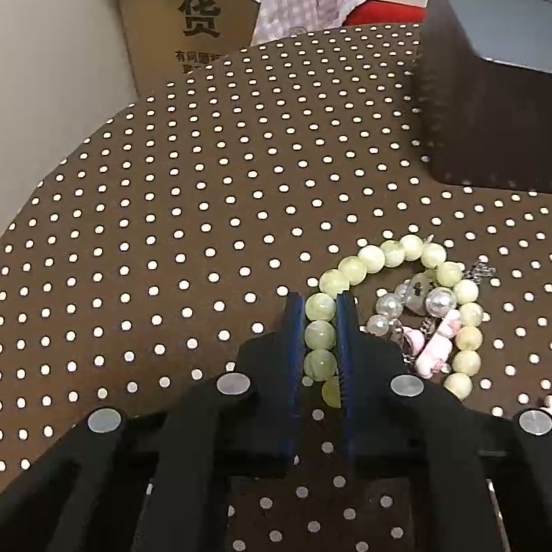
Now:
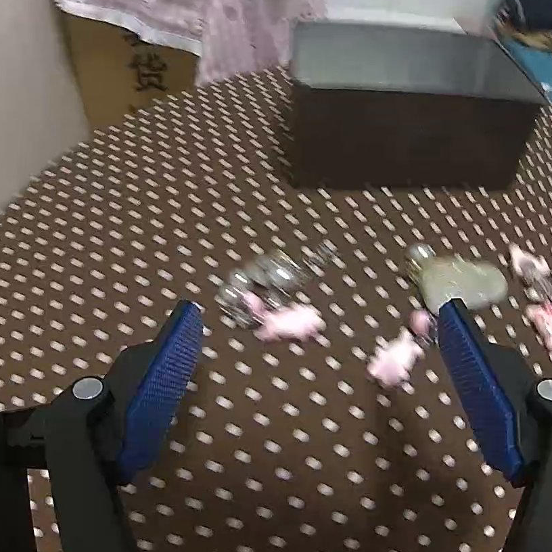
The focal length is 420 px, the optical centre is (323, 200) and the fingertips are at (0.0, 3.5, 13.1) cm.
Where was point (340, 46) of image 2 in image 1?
[495, 13]
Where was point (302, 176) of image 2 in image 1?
[448, 167]
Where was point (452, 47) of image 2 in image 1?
out of view
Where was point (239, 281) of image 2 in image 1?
[390, 304]
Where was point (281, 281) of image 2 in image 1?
[437, 306]
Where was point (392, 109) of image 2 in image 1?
out of view
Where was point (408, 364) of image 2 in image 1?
out of view
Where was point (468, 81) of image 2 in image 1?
out of view
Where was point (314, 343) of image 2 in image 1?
[473, 385]
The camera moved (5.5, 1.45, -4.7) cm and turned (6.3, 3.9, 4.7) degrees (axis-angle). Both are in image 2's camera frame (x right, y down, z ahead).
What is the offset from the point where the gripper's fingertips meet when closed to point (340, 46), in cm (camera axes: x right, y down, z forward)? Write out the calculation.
In image 1: (495, 13)
Lens distortion: too large to triangulate
Depth ≈ 27.4 cm
Right of the camera ≈ 1.2 cm
Down from the camera ≈ -10.6 cm
From the fingertips = (right, down, depth) - fingertips = (1.2, -10.6, 27.4) - (0.0, 3.5, 13.1) = (1.2, -14.1, 14.3) cm
If I closed now, would that point be between the fingertips? no
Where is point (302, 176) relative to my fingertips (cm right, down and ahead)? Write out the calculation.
In image 1: (448, 167)
Lens distortion: small
Without the rotation = (448, 167) rotated by (-6.3, -3.9, -4.7) degrees = (416, 205)
Shift in x = 416 - 302 = 114 px
Pixels from centre = 416 - 323 = 93 px
Depth = (focal length * move right - pixels from centre * move ahead) / shift = (420 * 5.5 - 93 * (-4.7)) / 114 = (2310 - (-437.1)) / 114 = 2747.1 / 114 = 24.1 cm
Right of the camera = (x - centre x) * depth / focal length = (302 - 323) * 24.1 / 420 = -1.2 cm
Down from the camera = (y - centre y) * depth / focal length = (176 - 200) * 24.1 / 420 = -1.4 cm
From the fingertips = (right, down, depth) - fingertips = (-1.2, -1.4, 24.1) - (0.0, 3.5, 13.1) = (-1.2, -4.9, 11.0) cm
If I closed now, would that point be between the fingertips? no
